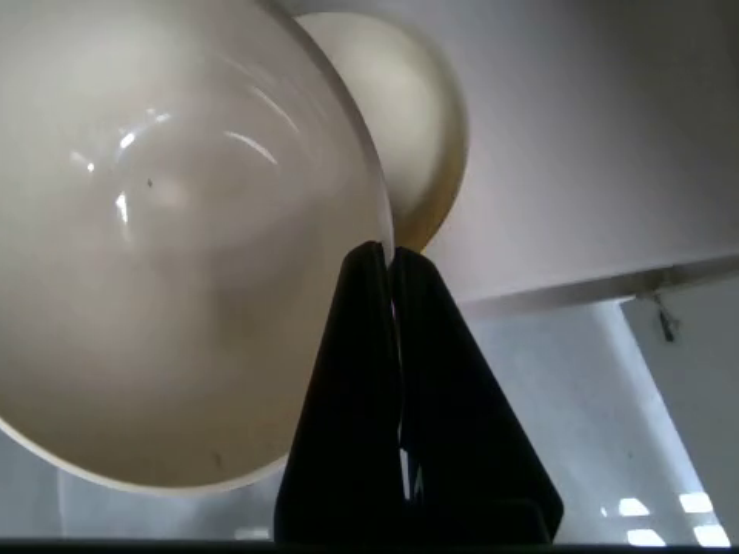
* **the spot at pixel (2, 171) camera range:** 6.6 inches
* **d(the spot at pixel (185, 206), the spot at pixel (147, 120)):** 1.3 inches
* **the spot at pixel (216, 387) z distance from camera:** 7.3 inches
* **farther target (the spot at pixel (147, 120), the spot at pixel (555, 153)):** the spot at pixel (555, 153)
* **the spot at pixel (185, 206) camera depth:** 7.5 inches
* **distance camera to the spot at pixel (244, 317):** 7.5 inches
